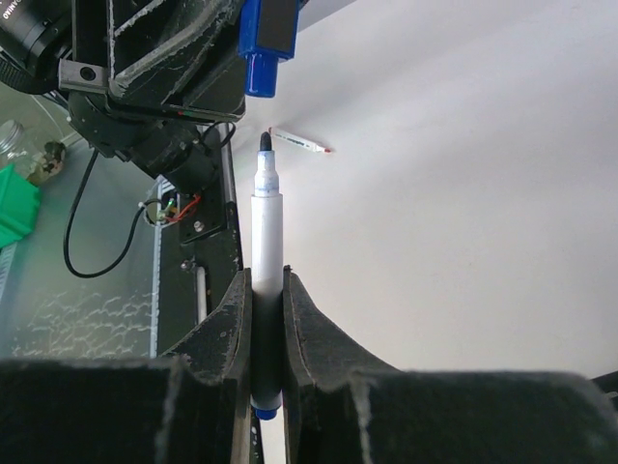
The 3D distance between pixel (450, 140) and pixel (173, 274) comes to 0.368 m.
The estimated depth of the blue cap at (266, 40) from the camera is 0.111 m.
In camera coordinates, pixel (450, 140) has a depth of 0.466 m.
